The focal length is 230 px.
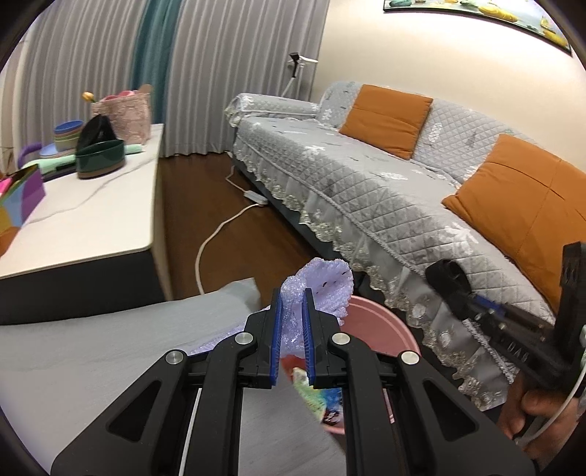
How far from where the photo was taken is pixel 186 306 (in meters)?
0.276

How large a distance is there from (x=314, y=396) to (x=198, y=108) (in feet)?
6.869

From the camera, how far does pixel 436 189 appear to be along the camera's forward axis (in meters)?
0.644

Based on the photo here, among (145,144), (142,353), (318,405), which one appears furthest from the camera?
(145,144)

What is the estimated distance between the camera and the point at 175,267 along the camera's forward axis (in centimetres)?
72.6

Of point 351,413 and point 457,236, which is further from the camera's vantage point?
point 457,236

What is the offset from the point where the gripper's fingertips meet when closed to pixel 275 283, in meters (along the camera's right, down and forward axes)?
(-0.061, 0.121, 0.636)

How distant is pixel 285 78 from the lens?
176.9cm

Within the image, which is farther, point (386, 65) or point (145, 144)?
point (386, 65)

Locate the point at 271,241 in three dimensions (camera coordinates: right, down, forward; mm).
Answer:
(-95, 13, 957)

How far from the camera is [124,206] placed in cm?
27.3

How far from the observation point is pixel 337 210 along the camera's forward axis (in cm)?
69.6

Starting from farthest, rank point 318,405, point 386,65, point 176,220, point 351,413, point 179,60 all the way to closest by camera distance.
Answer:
1. point 179,60
2. point 386,65
3. point 176,220
4. point 318,405
5. point 351,413

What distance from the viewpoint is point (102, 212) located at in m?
0.247

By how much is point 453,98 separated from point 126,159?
1.478m

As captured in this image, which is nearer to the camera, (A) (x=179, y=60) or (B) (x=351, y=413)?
(B) (x=351, y=413)

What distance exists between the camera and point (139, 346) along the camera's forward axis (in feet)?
0.676

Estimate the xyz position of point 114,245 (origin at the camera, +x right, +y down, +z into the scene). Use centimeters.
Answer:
(-21.1, 0.8, 20.4)

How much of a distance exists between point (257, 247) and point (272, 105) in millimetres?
1122

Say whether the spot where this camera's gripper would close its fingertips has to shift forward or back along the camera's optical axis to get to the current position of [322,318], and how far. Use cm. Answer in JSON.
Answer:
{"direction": "back", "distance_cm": 3.5}

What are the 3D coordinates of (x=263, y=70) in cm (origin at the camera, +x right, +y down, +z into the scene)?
(-27.8, -155.8, 165.4)

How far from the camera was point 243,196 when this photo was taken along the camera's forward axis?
1273 mm

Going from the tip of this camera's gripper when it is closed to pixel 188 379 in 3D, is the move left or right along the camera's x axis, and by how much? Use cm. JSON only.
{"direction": "left", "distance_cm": 3.5}

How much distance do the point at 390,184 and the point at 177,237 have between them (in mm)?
829

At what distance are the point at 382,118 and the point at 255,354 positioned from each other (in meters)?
1.321

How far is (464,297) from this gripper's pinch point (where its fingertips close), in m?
0.160

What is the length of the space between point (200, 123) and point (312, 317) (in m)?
2.098
